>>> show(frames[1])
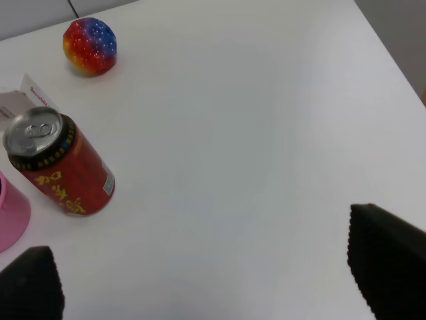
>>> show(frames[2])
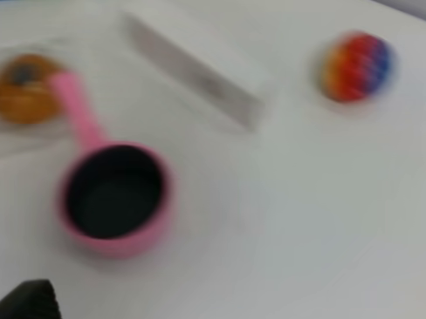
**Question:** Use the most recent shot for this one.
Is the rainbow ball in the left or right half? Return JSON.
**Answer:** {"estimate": "right"}

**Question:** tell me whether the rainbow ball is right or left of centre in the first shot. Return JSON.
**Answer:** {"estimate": "left"}

